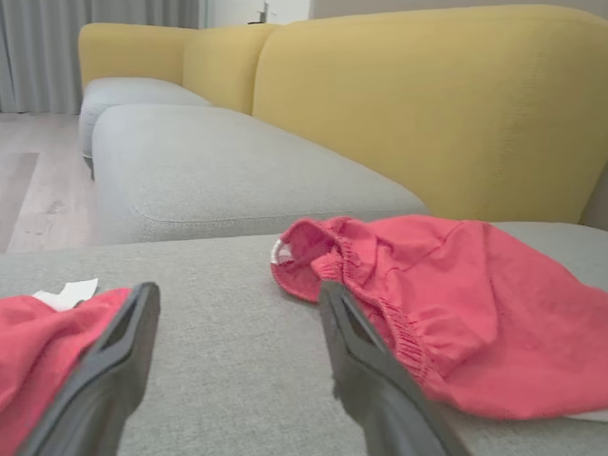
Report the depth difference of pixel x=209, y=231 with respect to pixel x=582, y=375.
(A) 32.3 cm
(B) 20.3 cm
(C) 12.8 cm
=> A
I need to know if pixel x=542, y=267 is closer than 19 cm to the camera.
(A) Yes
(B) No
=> B
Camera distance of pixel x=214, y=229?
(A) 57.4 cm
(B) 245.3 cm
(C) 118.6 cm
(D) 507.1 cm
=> A
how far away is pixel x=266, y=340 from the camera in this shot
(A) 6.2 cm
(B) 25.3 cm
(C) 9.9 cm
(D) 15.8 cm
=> B
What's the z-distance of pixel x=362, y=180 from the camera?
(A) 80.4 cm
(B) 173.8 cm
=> A
